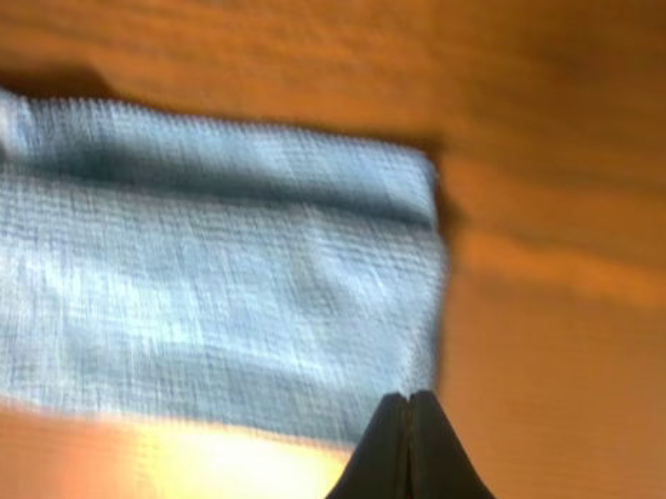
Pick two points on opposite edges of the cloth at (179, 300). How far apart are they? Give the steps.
True size ≈ 12.2 cm
Edges: (162, 417), (207, 118)
Size in pixels = √((207 − 162)² + (417 − 118)²) = 302 px
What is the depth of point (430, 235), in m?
0.18
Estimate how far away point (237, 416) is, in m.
0.19
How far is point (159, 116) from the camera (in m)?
0.17
